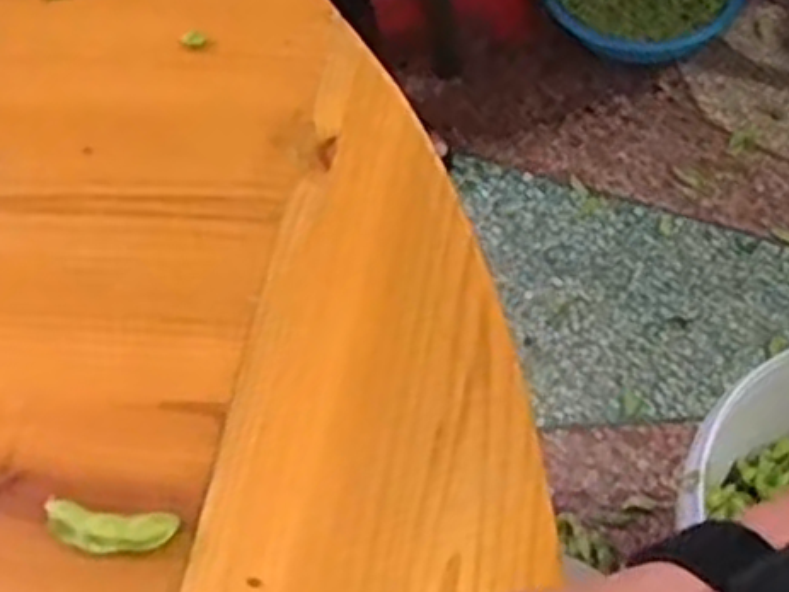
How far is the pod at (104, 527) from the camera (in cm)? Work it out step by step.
Endpoints: (43, 511), (179, 529)
Physical size ≈ 4.6 cm
Size in the image = √((179 − 43)² + (529 − 511)²) = 137 px
Focal length ≈ 1060 px
Depth = focal length × physical size / size in the image = 1060 × 4.6 / 137 = 35.6 cm
